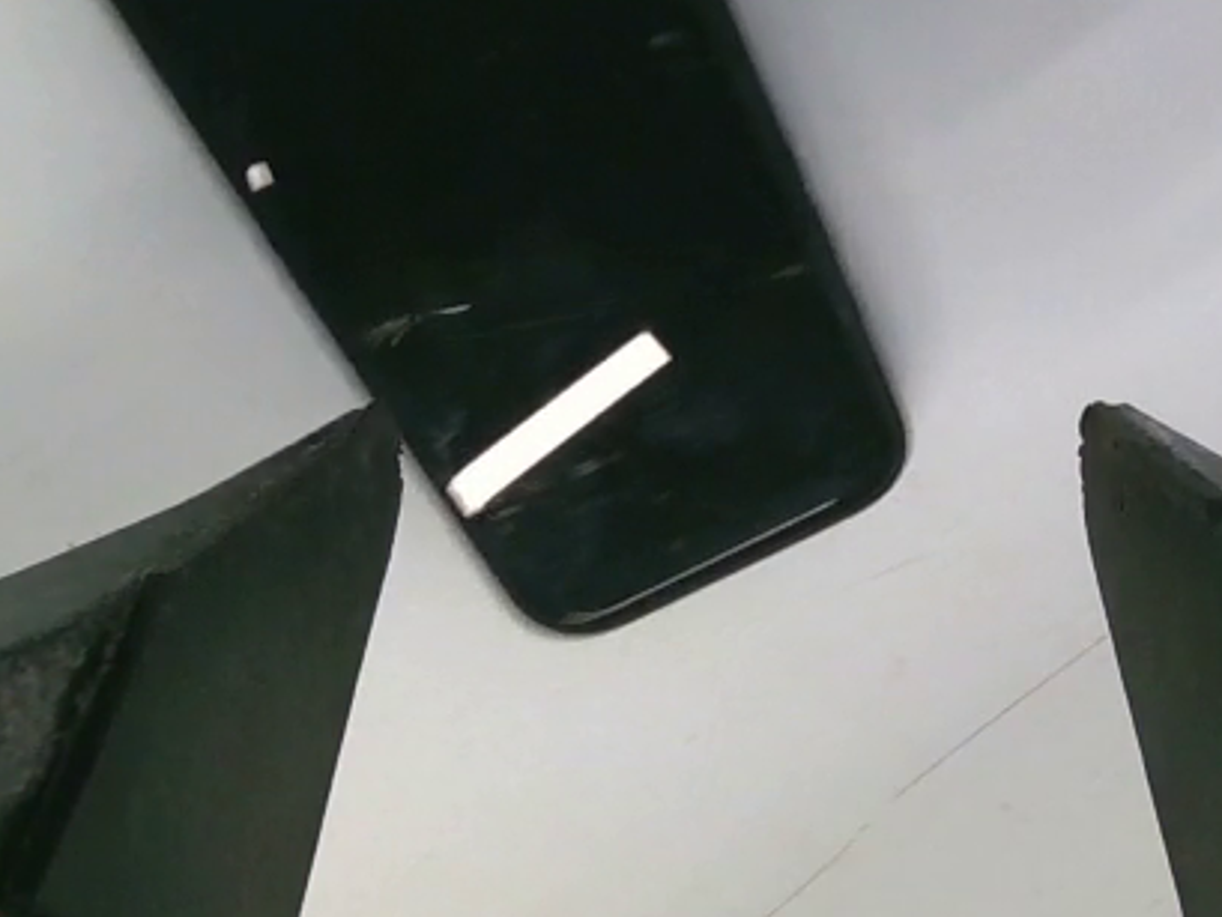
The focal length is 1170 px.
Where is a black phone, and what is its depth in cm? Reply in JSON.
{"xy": [455, 112], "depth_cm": 17.0}
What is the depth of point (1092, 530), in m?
0.15
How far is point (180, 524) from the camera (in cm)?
10.4
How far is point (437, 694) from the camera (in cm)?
21.3
